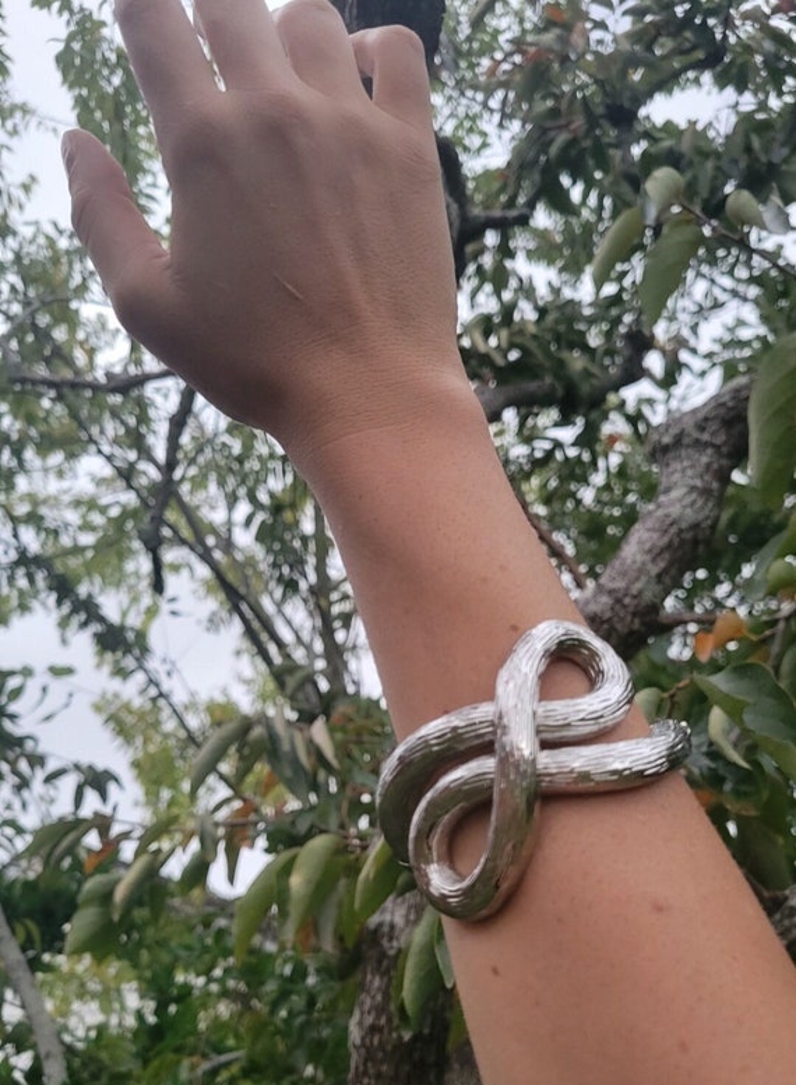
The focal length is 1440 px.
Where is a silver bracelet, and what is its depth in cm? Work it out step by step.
Pixel: (514, 767)
Endpoints: (400, 859), (626, 672)
Size in pixels = √((626 − 400)² + (859 − 672)²) = 293 px
True size ≈ 7.2 cm
Distance from the camera = focal length × true size / size in pixels = 1440 × 7.2 / 293 = 35.4 cm
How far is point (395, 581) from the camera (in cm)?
38.2
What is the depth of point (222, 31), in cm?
41.5
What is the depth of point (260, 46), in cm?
41.9
